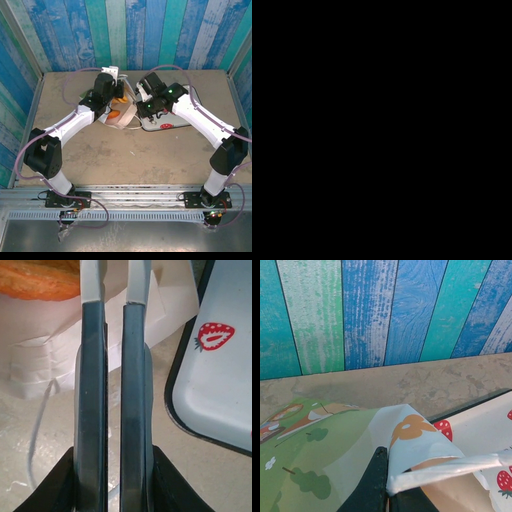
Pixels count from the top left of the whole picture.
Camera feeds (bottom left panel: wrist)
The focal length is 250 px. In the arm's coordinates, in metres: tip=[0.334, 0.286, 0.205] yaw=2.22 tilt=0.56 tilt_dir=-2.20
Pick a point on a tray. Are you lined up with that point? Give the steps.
Tray: at (251, 362)
Where the gripper would land: (114, 458)
Offset right in the image ≈ 0.113 m
Offset up in the image ≈ 0.052 m
Image right, in the arm's axes = (cos(yaw), sin(yaw)) = (cos(2.22), sin(2.22)) = (-0.605, 0.797)
Image up, in the arm's axes = (-sin(yaw), cos(yaw)) = (-0.797, -0.605)
Move = offset right · image right + offset up · image up = 0.113 · (-0.605, 0.797) + 0.052 · (-0.797, -0.605) = (-0.110, 0.059) m
New position = tip + move = (0.334, 0.286) + (-0.110, 0.059) = (0.224, 0.345) m
Length of the move = √((-0.110)² + 0.059²) = 0.125 m
Lined up (within 0.02 m)? 0.125 ≥ 0.02, so no
